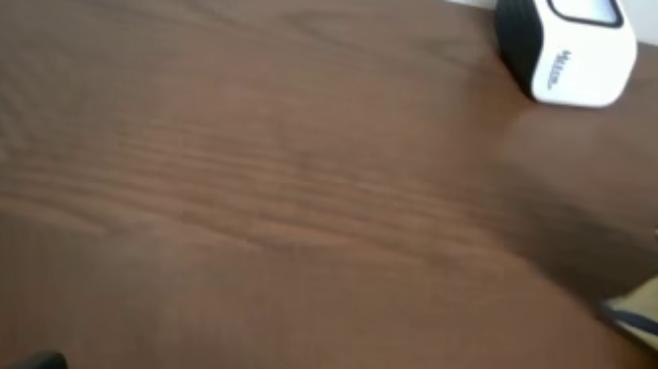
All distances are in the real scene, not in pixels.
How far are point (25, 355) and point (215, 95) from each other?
0.20 metres

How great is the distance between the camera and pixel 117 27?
0.45 metres

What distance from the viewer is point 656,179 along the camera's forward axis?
0.46 m

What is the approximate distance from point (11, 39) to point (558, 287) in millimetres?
358

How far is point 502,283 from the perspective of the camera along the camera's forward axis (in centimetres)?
34.7

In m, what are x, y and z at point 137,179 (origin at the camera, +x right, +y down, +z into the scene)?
(-0.098, -0.003, 0.344)

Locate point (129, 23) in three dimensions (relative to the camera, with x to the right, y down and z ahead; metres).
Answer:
(-0.136, -0.111, 0.454)

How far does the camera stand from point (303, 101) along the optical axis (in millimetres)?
431

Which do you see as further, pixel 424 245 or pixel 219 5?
pixel 219 5

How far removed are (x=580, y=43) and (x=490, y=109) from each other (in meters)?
0.08

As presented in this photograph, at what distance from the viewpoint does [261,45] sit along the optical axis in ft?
1.55

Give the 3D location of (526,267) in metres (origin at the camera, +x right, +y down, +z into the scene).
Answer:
(0.111, 0.047, 0.359)

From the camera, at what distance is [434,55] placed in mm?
523

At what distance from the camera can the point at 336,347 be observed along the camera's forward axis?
293 millimetres

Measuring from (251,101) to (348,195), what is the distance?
0.315ft

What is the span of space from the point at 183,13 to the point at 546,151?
0.922 feet

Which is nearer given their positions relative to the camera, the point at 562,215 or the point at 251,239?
the point at 251,239

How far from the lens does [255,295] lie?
305 mm

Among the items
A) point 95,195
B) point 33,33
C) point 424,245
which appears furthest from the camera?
point 33,33

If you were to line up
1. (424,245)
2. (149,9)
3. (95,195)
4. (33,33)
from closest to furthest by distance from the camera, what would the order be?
(95,195)
(424,245)
(33,33)
(149,9)

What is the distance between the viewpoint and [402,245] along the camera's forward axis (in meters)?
0.35

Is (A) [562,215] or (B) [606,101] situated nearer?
(A) [562,215]

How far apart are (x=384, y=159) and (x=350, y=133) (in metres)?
0.03
